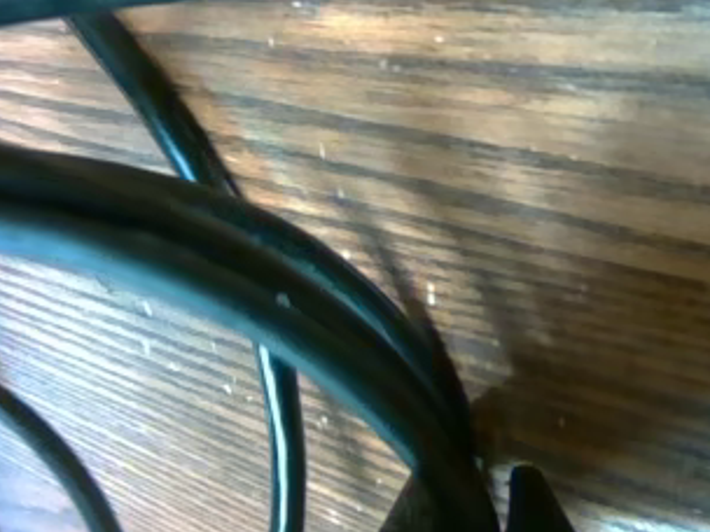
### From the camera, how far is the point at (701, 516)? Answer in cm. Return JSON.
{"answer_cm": 8.3}

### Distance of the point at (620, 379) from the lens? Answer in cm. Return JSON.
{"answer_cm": 8.0}

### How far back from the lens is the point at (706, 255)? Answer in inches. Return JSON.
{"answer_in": 2.6}

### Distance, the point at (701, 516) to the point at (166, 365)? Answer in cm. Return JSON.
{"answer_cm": 9.7}

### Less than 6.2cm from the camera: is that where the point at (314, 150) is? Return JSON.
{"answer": false}

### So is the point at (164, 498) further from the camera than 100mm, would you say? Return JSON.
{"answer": true}

